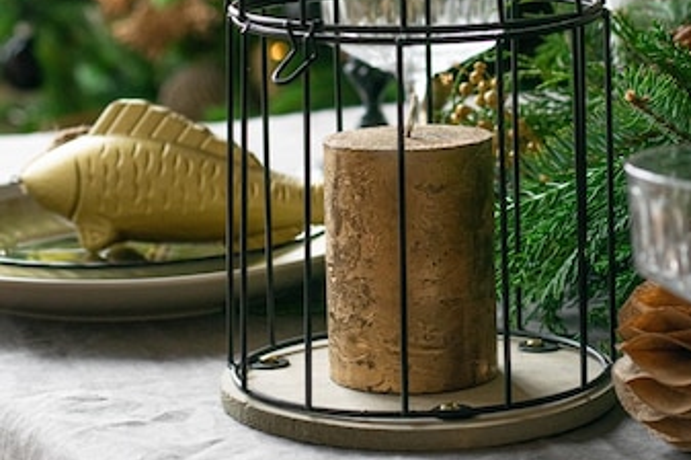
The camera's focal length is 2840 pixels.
How far away from the viewer does the golden ball ornament seen at column 685, row 372 sit?
~106.9 centimetres

How far back from the lens is the cork pillar candle seen at column 429, row 257?
~112.4 centimetres

What distance separates the crystal wine glass seen at column 417, row 17 from the camera?
~137.2 centimetres

Depth to the black metal birdcage lantern, please.
~112.1 centimetres

How far is the point at column 201, row 311 from me, looking through this camera?
~126.6 centimetres

How far off is the gold fish figurine from whoever took this picture?
~128.7 centimetres

Estimate how far from the lens the point at column 669, row 415 is.
~107.6 centimetres

Tell me the distance between the camera and the point at column 70, row 294.
~123.7 centimetres

